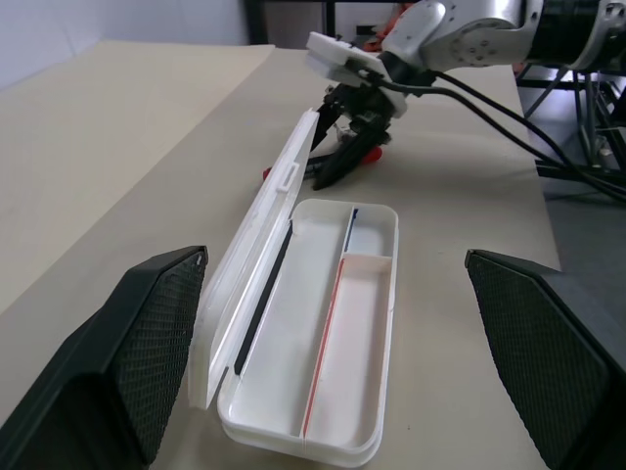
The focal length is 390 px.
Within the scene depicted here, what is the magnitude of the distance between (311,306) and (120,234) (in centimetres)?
18.8

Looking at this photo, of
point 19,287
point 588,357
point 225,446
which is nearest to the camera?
point 588,357

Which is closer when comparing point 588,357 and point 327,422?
point 588,357

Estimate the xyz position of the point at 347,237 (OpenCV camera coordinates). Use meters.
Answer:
(0.026, 0.001, 0.290)

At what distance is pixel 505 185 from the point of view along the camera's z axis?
1.131 feet

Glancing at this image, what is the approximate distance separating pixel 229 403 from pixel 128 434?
153mm

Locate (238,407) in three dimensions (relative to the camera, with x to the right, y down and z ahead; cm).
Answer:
(-4.0, 9.1, 20.4)

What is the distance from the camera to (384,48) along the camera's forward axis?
1.125 feet

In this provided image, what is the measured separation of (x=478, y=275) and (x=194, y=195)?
0.314m

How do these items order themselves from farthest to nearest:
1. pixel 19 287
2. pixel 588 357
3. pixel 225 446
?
pixel 19 287 > pixel 225 446 > pixel 588 357

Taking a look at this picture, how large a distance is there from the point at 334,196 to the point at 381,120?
0.081m

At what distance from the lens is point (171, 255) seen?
9.1cm

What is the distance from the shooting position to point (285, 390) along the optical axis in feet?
0.690

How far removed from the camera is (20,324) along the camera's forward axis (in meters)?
0.262

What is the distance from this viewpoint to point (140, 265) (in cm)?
8.0

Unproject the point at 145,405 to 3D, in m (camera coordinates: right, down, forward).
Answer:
(-0.029, 0.029, 0.065)

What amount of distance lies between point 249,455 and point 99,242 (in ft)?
0.743

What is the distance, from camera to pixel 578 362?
0.062m

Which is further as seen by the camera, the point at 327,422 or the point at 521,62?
the point at 521,62

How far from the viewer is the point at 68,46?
687mm

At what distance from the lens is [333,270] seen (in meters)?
0.275

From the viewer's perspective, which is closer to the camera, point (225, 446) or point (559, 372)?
point (559, 372)

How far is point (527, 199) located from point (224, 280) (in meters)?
0.289
